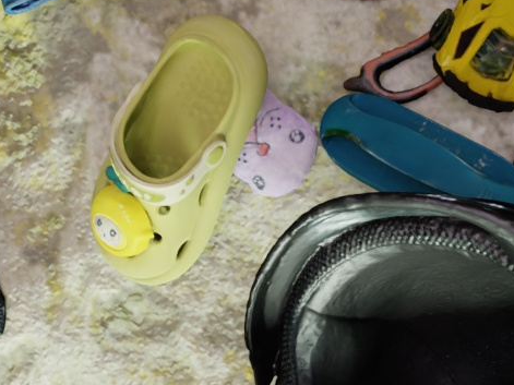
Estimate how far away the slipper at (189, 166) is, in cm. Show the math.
Edges: (225, 17), (126, 275)
Actual size across the line of sight: about 17.4 cm
Apparent size = sqrt((225 - 126)^2 + (275 - 17)^2) = 276 px
Focal length: about 1000 px
Depth = focal length * actual size / apparent size = 1000 * 17.4 / 276 = 63.0 cm
